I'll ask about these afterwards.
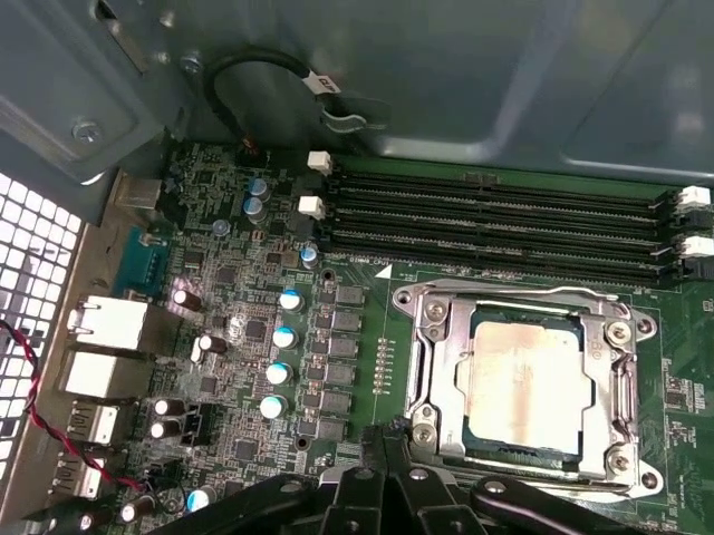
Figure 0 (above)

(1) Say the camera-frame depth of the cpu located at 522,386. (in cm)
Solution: 16.2 centimetres
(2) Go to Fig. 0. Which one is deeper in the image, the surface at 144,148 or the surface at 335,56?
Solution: The surface at 144,148
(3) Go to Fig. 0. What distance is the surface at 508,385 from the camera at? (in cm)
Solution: 16.2 centimetres
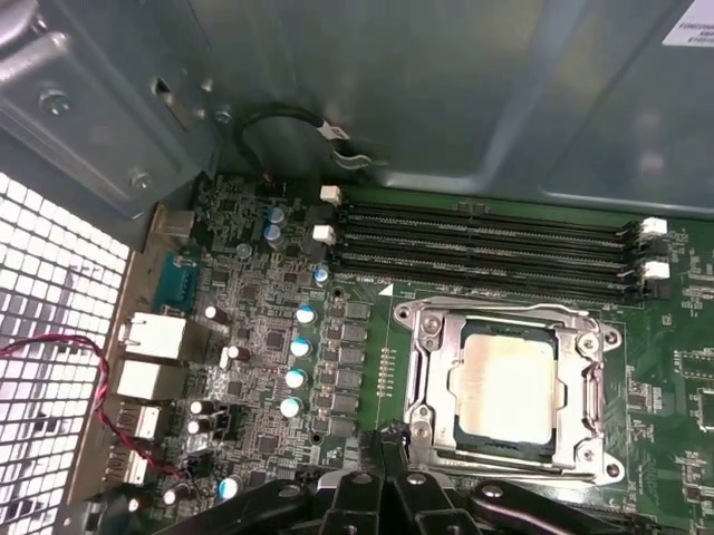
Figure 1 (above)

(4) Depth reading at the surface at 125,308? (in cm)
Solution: 18.4 centimetres
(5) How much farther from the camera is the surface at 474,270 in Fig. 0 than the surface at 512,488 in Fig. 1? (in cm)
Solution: 6.9 centimetres
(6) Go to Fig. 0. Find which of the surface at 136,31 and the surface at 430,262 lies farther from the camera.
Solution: The surface at 430,262
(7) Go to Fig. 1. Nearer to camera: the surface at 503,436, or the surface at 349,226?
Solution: The surface at 503,436
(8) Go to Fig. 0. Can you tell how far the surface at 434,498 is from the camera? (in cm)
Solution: 9.6 centimetres
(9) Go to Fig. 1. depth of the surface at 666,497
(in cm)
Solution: 18.2 centimetres
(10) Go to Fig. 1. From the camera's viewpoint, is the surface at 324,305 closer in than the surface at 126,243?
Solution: No
